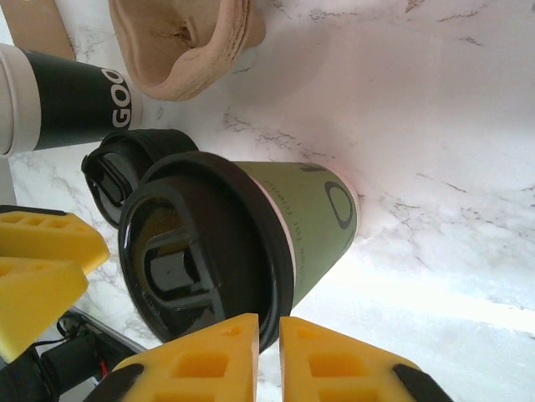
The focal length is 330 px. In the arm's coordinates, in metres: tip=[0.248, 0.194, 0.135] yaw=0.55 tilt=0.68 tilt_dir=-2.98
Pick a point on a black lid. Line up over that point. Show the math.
Black lid: pixel (205, 255)
Going straight down, the gripper lands at: (399, 232)
Offset right in the image ≈ -0.024 m
Offset up in the image ≈ 0.018 m, ignoring height (the point only appears below the landing spot because of the viewpoint)
Image right, in the arm's axes = (cos(yaw), sin(yaw)) = (cos(0.55), sin(0.55)) = (0.853, 0.523)
Image up, in the arm's axes = (-sin(yaw), cos(yaw)) = (-0.523, 0.853)
Move = offset right × image right + offset up × image up = -0.024 × (0.853, 0.523) + 0.018 × (-0.523, 0.853) = (-0.030, 0.003) m
Goal = tip + move = (0.248, 0.194) + (-0.030, 0.003) = (0.218, 0.197) m
Distance to move = √((-0.030)² + 0.003²) = 0.030 m
Lined up before the move (within 0.02 m)? 0.030 ≥ 0.02, so no
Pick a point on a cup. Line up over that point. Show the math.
Cup: pixel (60, 102)
Going straight down, the gripper lands at: (399, 232)
Offset right in the image ≈ -0.236 m
Offset up in the image ≈ 0.084 m
Image right, in the arm's axes = (cos(yaw), sin(yaw)) = (cos(0.55), sin(0.55)) = (0.853, 0.523)
Image up, in the arm's axes = (-sin(yaw), cos(yaw)) = (-0.523, 0.853)
Move = offset right × image right + offset up × image up = -0.236 × (0.853, 0.523) + 0.084 × (-0.523, 0.853) = (-0.245, -0.052) m
Goal = tip + move = (0.248, 0.194) + (-0.245, -0.052) = (0.003, 0.142) m
Distance to move = √((-0.245)² + (-0.052)²) = 0.250 m
Lined up before the move (within 0.02 m)? 0.250 ≥ 0.02, so no
